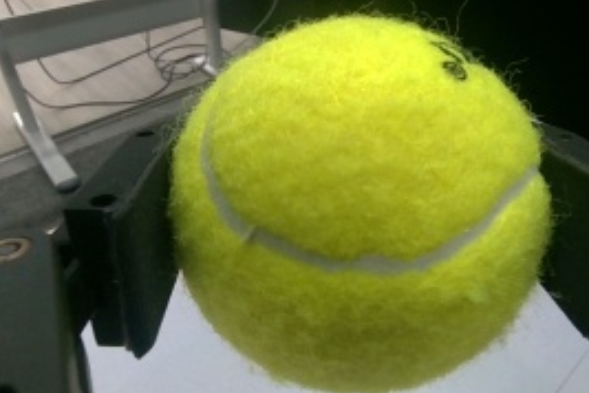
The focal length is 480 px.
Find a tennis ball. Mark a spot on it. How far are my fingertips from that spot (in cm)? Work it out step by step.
Where the fingertips would meet: at (338, 173), depth ~ 10.8 cm
Tennis ball: at (358, 208), depth ~ 7.4 cm
Ahead = object depth - fingertip depth = 7.4 - 10.8 = -3.4 cm
Right of the fingertips ~ 0.2 cm
Down from the fingertips ~ 0.7 cm
Total distance = sqrt(ahead**2 + right**2 + down**2) = sqrt((-3.4)**2 + 0.2**2 + 0.7**2) = 3.5 cm
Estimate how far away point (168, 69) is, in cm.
216.3
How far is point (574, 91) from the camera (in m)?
1.081
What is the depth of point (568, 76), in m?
1.086
